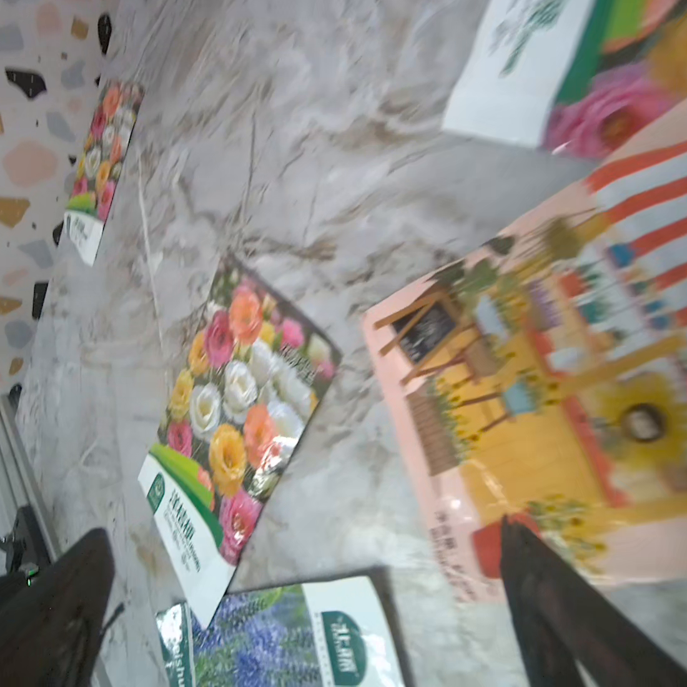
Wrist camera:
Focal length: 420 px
1. The pink awning packet at 625,360 closer than 200 millimeters to the fingertips?
1) Yes
2) No
1)
